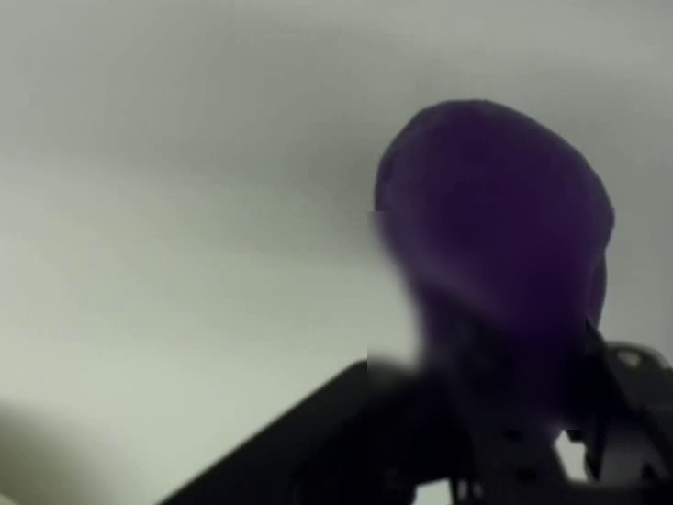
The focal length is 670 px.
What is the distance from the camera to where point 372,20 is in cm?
25.3

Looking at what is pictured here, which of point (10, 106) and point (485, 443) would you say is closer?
point (485, 443)

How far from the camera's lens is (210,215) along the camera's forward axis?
261mm

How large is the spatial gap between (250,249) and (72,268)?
6.6 centimetres

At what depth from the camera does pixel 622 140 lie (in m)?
0.269

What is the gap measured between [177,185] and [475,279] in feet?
0.494

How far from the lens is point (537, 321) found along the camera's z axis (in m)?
0.136

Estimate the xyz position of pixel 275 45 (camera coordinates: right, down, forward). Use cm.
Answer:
(-2.2, -7.7, 25.2)

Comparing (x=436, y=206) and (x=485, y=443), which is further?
(x=436, y=206)

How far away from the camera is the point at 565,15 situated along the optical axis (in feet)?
0.848

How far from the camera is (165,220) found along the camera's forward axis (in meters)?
0.260

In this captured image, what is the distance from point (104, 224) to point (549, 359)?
18.2 cm

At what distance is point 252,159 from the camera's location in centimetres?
25.8

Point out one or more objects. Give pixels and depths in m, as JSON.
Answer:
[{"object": "toy", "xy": [501, 193], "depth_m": 0.150}]

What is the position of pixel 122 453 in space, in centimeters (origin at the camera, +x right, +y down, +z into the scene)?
(-8.4, 7.9, 27.3)

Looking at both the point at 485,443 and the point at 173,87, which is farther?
the point at 173,87

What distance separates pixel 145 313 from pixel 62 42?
0.103m

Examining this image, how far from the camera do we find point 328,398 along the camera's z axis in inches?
4.52
